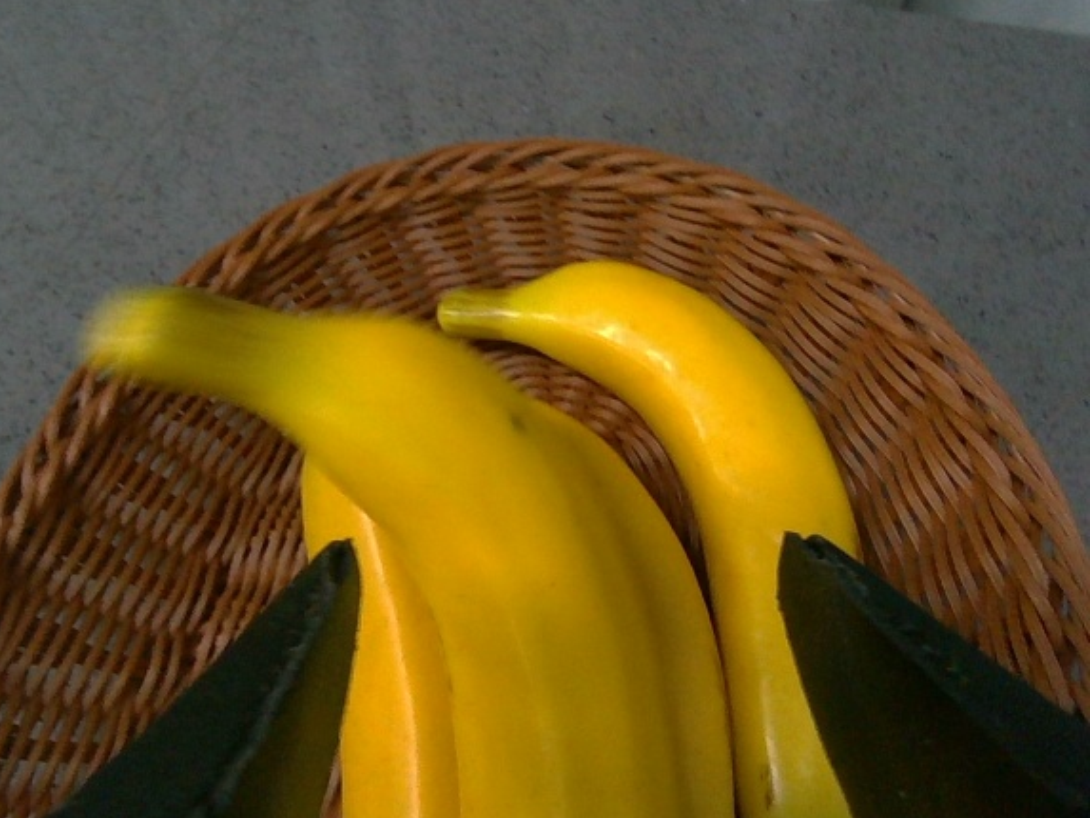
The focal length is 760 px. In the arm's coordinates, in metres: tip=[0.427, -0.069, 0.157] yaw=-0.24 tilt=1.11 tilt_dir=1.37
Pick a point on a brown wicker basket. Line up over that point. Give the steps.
Brown wicker basket: pixel (136, 533)
Where the gripper would land: (543, 634)
Offset right in the picture ~ -0.114 m
Offset up in the picture ~ 0.045 m
Picture right, in the arm's axes = (cos(yaw), sin(yaw)) = (cos(-0.24), sin(-0.24)) = (0.971, -0.238)
Picture up, in the arm's axes = (-sin(yaw), cos(yaw)) = (0.238, 0.971)
Move = offset right * picture right + offset up * picture up = -0.114 * (0.971, -0.238) + 0.045 * (0.238, 0.971) = (-0.100, 0.071) m
Goal = tip + move = (0.427, -0.069) + (-0.100, 0.071) = (0.327, 0.002) m
Distance to move = sqrt((-0.100)**2 + 0.071**2) = 0.123 m
Lined up before moving (within 0.02 m)? 0.123 >= 0.02, so no
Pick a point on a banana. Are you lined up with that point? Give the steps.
Banana: pixel (647, 337)
Where the gripper would land: (543, 634)
Offset right in the picture ~ 0.032 m
Offset up in the picture ~ 0.095 m
Picture right, in the arm's axes = (cos(yaw), sin(yaw)) = (cos(-0.24), sin(-0.24)) = (0.971, -0.238)
Picture up, in the arm's axes = (-sin(yaw), cos(yaw)) = (0.238, 0.971)
Move = offset right * picture right + offset up * picture up = 0.032 * (0.971, -0.238) + 0.095 * (0.238, 0.971) = (0.054, 0.085) m
Goal = tip + move = (0.427, -0.069) + (0.054, 0.085) = (0.481, 0.016) m
Distance to move = sqrt(0.054**2 + 0.085**2) = 0.101 m
Lined up (within 0.02 m)? 0.101 >= 0.02, so no
